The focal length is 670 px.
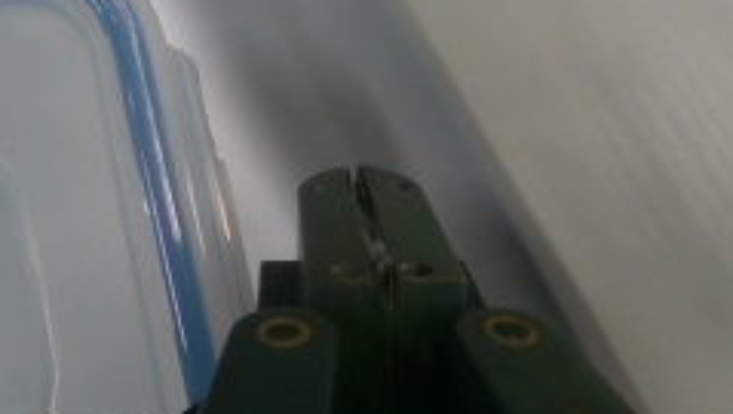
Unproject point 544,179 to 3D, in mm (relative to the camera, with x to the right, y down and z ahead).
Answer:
(39, -6, 153)

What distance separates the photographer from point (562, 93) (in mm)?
155

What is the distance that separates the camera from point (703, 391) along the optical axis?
0.15 m

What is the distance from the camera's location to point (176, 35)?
0.15 meters

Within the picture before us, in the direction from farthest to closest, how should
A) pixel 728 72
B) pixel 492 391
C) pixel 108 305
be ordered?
pixel 728 72 > pixel 108 305 > pixel 492 391

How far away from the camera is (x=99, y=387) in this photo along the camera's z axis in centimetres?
13.8

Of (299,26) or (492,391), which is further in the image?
(299,26)

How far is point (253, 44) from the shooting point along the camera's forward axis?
155 millimetres

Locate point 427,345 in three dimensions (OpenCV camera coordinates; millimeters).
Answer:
(7, 17, 82)

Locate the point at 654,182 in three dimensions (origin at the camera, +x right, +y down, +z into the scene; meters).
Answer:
(0.064, -0.006, 0.156)

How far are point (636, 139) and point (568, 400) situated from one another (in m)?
0.11

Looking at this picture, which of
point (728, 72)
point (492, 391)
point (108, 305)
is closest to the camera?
point (492, 391)

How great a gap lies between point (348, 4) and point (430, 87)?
2.8 cm

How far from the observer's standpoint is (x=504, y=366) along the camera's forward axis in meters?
0.07

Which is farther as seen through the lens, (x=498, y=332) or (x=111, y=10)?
(x=111, y=10)

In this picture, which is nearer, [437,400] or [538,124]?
[437,400]

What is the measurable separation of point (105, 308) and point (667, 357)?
0.400 feet

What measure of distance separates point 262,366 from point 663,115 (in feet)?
0.41

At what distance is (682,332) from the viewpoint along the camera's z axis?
0.15 metres

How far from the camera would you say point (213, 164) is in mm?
148

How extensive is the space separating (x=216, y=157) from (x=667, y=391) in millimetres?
110

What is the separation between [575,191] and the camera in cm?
15.3

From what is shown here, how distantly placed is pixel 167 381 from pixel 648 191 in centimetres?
11.3
